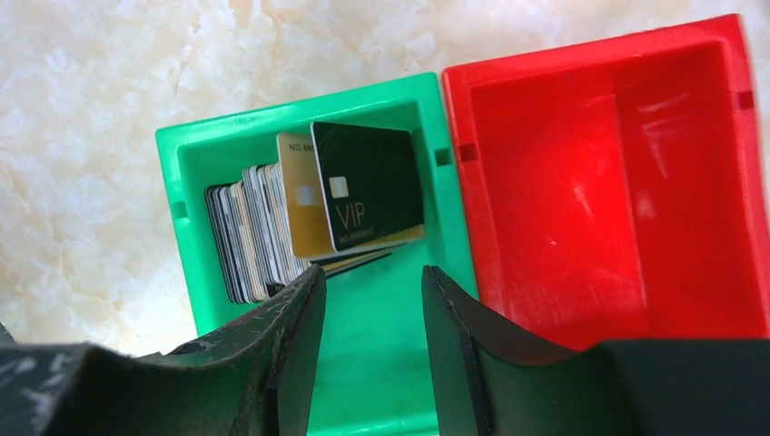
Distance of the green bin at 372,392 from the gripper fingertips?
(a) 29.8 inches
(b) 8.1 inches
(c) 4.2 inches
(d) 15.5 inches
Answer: c
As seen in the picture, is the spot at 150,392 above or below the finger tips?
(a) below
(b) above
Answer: a
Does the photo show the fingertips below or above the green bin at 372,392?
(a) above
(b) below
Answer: a
